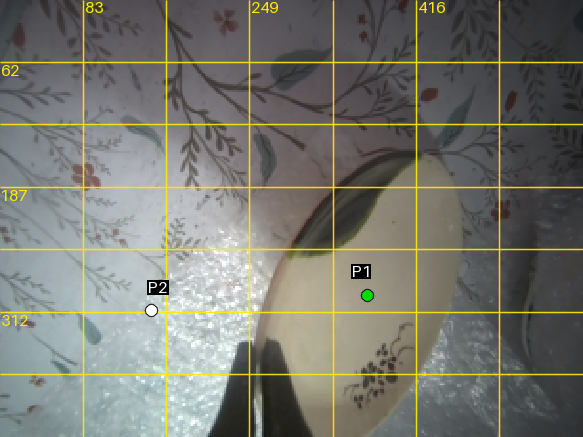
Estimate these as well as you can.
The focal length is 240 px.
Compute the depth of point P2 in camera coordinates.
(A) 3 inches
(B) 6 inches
B
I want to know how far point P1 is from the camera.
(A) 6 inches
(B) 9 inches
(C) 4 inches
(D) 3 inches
A
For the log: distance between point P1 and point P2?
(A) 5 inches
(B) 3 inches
A
